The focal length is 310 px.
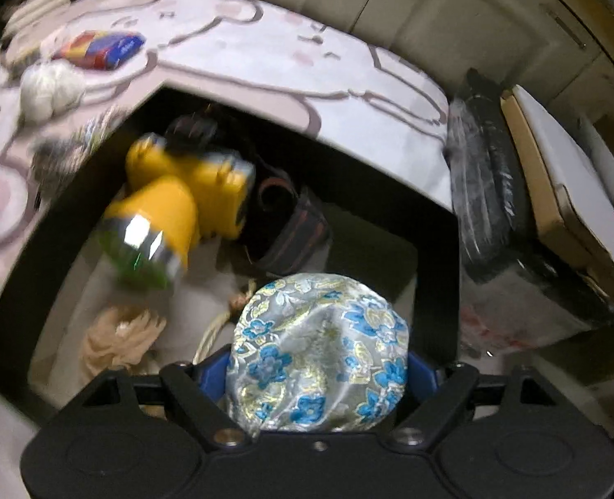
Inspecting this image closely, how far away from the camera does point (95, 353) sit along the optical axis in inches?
4.66

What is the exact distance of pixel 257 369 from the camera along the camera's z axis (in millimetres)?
111

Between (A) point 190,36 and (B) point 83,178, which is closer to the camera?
(B) point 83,178

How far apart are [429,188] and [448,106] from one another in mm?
214

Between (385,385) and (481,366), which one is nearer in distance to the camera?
(385,385)

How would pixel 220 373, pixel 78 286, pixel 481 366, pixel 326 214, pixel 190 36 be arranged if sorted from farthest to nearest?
pixel 481 366
pixel 190 36
pixel 326 214
pixel 78 286
pixel 220 373

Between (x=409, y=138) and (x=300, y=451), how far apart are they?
1.089ft

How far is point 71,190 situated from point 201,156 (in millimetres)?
68

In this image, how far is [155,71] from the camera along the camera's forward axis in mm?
243

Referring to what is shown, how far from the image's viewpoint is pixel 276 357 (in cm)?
11.4

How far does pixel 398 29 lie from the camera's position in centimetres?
38.3

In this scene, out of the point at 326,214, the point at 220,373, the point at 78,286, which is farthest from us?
the point at 326,214

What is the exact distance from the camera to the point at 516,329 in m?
0.284

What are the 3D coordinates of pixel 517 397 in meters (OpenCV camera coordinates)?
(0.054, 0.037, 0.059)

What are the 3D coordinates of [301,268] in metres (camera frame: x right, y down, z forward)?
(-0.003, 0.010, 0.172)

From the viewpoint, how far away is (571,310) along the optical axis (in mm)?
211

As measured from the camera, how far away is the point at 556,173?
0.601ft

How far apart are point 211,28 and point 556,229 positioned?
43.1 centimetres

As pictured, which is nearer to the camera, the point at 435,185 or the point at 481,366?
the point at 435,185

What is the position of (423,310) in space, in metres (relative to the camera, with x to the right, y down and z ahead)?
(0.069, 0.036, 0.172)

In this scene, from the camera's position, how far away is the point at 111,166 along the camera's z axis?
0.133 meters

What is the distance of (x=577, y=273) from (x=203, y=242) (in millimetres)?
294

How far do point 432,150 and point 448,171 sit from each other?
3.1 centimetres
